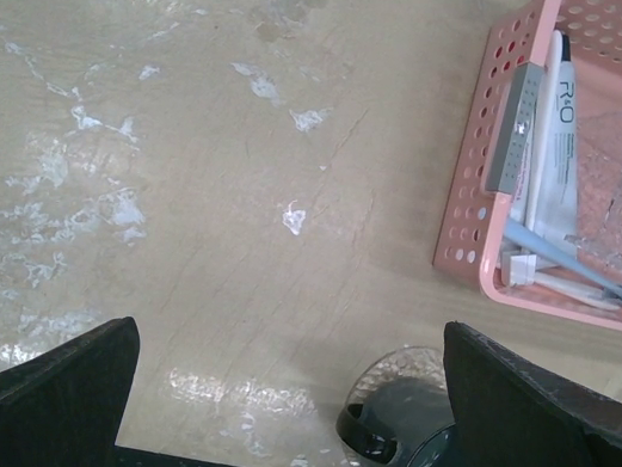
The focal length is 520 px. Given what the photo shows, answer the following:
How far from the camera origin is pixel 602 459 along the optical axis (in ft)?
0.22

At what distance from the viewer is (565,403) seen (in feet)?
0.28

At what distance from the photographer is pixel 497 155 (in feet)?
1.05

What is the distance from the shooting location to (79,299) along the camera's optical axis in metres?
0.33

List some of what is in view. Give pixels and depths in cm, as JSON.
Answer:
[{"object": "light-blue toothbrush", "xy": [572, 265], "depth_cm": 39.5}]

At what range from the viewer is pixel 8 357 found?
1.038 feet

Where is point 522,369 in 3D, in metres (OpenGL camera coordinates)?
(0.042, -0.027, -0.102)

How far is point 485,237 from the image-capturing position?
1.030 feet

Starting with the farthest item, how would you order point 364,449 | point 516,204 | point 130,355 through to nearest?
point 516,204 → point 364,449 → point 130,355

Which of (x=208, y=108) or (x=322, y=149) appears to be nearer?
(x=208, y=108)

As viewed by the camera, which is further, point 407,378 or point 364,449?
point 407,378

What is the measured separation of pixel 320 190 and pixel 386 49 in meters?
0.11

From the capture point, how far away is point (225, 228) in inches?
13.68

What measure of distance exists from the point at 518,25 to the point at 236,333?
0.935 feet

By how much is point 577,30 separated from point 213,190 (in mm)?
284

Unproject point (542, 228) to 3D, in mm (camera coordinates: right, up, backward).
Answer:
(177, 4, -391)

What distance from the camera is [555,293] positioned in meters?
0.42

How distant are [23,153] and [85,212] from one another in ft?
0.16
